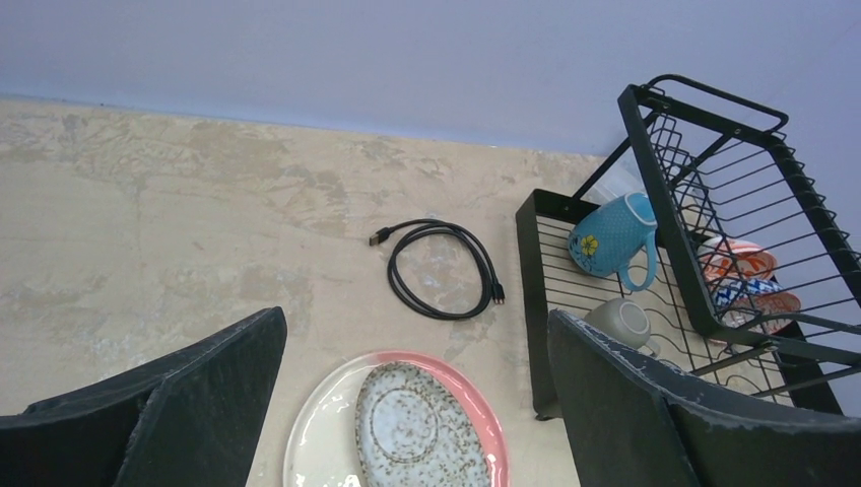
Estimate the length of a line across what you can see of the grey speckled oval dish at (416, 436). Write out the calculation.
Real span ≈ 11.4 cm
Opposite edges: (356, 424), (472, 424)
Apparent span = 472 − 356 = 116 px
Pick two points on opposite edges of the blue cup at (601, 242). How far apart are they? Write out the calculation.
Real span ≈ 10.6 cm
Opposite edges: (568, 243), (654, 241)
Apparent span = √((654 − 568)² + (243 − 241)²) = 86 px
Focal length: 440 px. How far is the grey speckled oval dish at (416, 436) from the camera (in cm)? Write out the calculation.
Distance = focal length × real span ÷ apparent span = 440 × 11.4 ÷ 116 = 43.2 cm
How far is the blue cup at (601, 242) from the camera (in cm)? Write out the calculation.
Distance = focal length × real span ÷ apparent span = 440 × 10.6 ÷ 86 = 54.2 cm
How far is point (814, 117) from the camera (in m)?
0.701
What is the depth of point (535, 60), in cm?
59.9
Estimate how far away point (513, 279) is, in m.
0.570
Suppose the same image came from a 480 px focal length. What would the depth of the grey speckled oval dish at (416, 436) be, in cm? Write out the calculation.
Distance = focal length × real span ÷ apparent span = 480 × 11.4 ÷ 116 = 47.2 cm
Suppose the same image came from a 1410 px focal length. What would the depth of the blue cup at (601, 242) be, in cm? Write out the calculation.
Distance = focal length × real span ÷ apparent span = 1410 × 10.6 ÷ 86 = 173.8 cm
